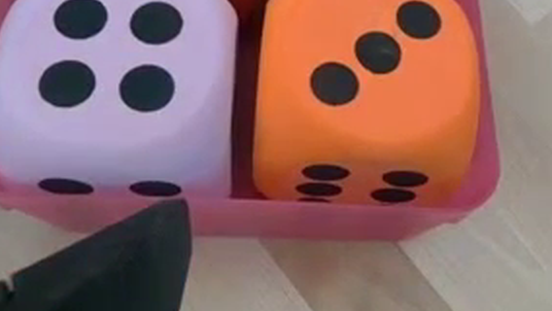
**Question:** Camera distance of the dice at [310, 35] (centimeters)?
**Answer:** 22.2 cm.

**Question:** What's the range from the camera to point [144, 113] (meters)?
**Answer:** 0.211 m.

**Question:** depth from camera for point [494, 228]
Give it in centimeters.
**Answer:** 28.6 cm.

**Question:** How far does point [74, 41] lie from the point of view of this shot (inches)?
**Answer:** 8.6 in.

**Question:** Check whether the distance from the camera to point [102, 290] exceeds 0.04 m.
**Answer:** Yes.

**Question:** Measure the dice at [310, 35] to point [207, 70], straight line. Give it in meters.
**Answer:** 0.038 m.

